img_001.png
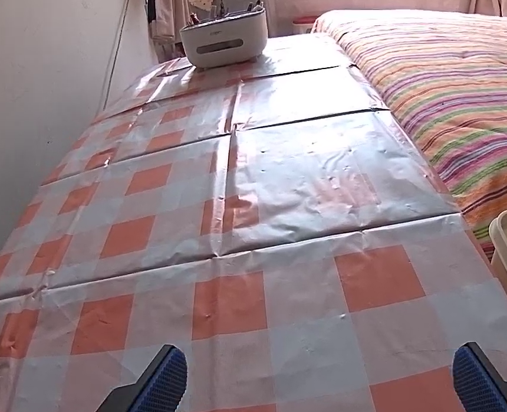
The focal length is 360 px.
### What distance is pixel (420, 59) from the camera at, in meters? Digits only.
0.671

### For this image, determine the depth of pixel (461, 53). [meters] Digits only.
0.684

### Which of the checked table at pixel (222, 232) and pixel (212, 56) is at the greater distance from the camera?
pixel (212, 56)

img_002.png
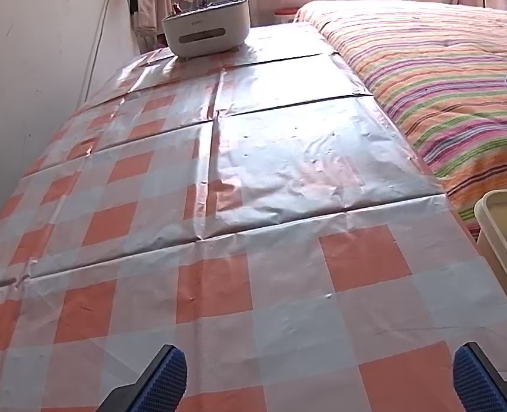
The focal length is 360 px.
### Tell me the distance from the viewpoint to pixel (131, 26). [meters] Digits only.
1.518

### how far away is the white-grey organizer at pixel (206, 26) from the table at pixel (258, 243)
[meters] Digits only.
0.672

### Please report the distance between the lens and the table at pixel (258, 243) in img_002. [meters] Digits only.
0.288

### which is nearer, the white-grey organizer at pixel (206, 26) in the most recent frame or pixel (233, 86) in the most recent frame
pixel (233, 86) in the most recent frame

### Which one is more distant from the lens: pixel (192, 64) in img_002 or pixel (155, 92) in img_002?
pixel (192, 64) in img_002

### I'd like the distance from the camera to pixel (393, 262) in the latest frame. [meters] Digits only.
0.244

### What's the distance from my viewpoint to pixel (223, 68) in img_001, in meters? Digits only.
0.827

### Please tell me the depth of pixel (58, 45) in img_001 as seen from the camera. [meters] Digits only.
0.872

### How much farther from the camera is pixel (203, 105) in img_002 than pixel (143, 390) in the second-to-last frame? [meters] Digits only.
0.468

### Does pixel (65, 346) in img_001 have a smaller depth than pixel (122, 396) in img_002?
no

